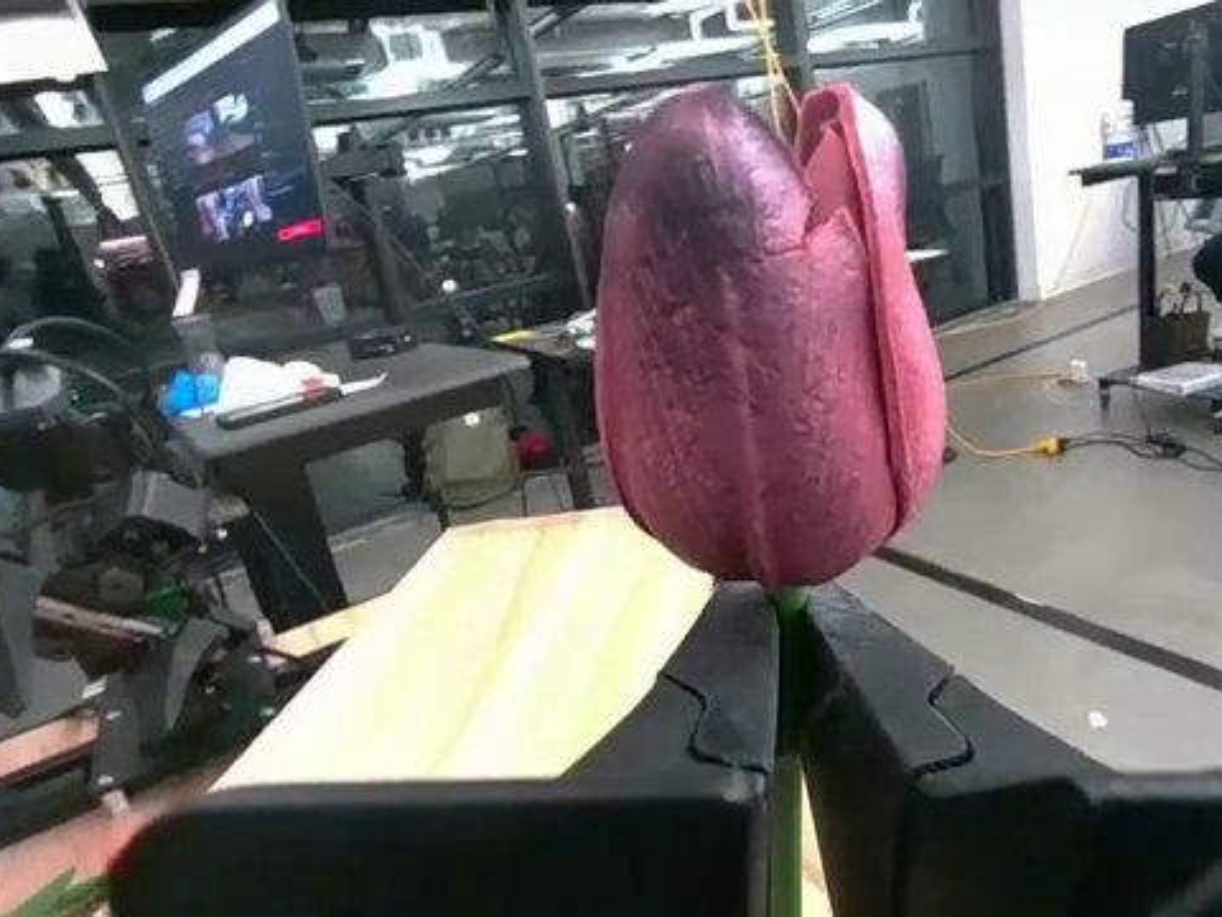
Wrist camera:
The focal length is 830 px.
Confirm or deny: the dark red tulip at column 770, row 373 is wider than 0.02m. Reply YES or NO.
YES.
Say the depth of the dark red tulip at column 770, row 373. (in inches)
3.4
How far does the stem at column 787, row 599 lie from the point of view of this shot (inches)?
3.7
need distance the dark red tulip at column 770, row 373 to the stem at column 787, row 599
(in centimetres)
2.7
